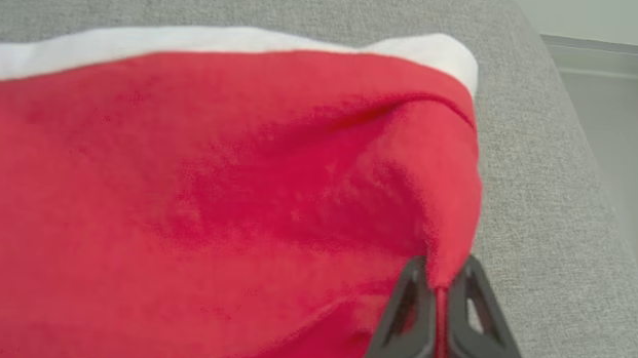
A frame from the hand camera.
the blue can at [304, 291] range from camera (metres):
no blue can visible
the spot at [123, 220] to the spot at [554, 169] dist (metres):
0.20
depth of the spot at [617, 310] (metres):
0.21
red garment in view:
yes
